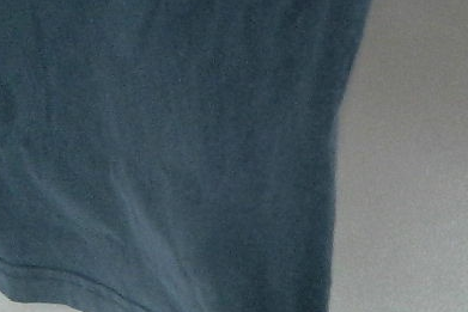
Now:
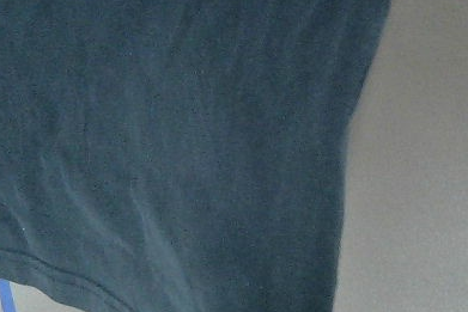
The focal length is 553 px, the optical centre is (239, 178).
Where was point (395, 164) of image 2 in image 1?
[377, 151]
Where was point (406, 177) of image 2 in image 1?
[389, 165]
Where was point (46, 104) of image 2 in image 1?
[2, 89]
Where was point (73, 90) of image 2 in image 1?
[31, 73]
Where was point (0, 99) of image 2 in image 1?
out of view
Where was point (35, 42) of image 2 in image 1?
out of view
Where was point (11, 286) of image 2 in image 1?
out of view
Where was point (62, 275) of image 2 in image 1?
[23, 273]
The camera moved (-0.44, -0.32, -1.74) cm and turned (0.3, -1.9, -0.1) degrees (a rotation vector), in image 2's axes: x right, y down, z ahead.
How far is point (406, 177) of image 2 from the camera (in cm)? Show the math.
In image 1: (389, 165)
Lens distortion: small
With the camera's turn undone = (389, 165) rotated by (-0.3, 1.9, 0.1) degrees = (409, 168)
Parallax in y = 168 − 177 = -9 px, too small to triangulate
Estimated depth ≈ 23.1 cm
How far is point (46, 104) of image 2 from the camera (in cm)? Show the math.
In image 1: (2, 89)
Lens distortion: small
With the camera's turn undone = (2, 89) rotated by (-0.3, 1.9, 0.1) degrees = (24, 93)
Parallax in x = 24 − 46 = -22 px
Pixels from centre = 24 − 239 = -215 px
Depth = (focal length × move right − pixels from centre × move ahead) ÷ parallax = (553 × (-0.44) − (-215) × (-1.74)) ÷ (-22) = (-243.32 − 374.1) ÷ (-22) = -617.42 ÷ (-22) = 28.1 cm
